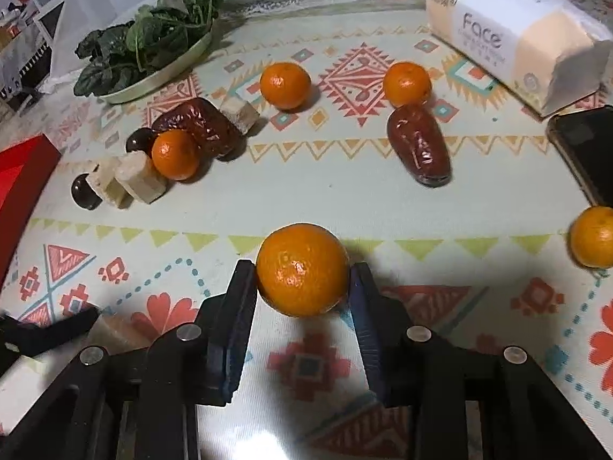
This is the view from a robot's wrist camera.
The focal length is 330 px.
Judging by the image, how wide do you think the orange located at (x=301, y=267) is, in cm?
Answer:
Looks like 3.3 cm.
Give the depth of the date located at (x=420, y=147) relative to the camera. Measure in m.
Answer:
Around 0.161 m.
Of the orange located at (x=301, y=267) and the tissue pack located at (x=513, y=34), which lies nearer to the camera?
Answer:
The orange, by the look of it.
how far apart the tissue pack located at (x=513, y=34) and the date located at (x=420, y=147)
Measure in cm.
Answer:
Looks like 10.9 cm.
